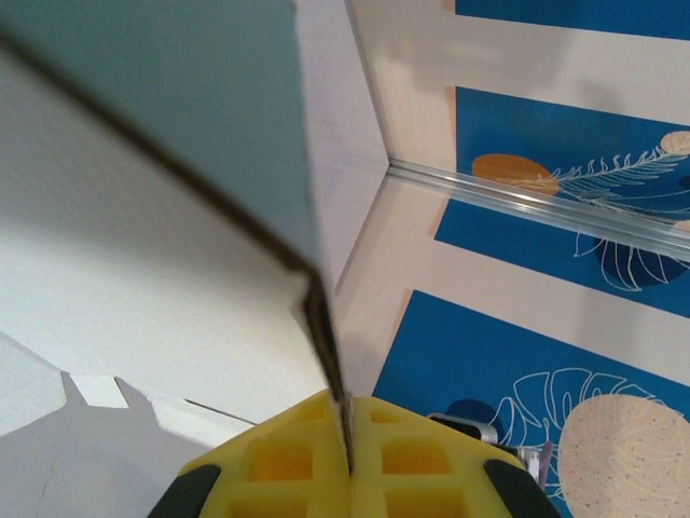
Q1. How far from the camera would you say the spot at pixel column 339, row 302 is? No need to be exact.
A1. 856 mm.

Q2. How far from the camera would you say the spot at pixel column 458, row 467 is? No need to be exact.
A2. 62 mm.

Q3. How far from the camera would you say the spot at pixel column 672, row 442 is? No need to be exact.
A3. 661 mm.

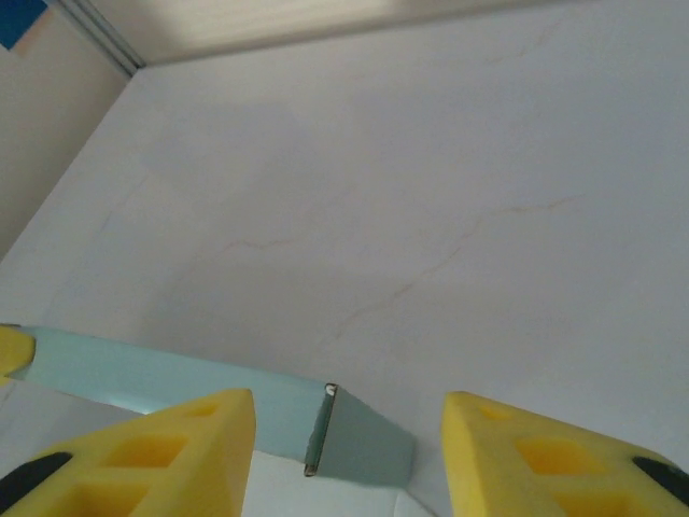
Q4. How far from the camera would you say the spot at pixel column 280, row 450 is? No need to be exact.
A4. 152 mm.

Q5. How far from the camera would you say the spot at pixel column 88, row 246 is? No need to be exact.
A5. 520 mm.

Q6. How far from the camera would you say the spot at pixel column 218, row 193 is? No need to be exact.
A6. 465 mm.

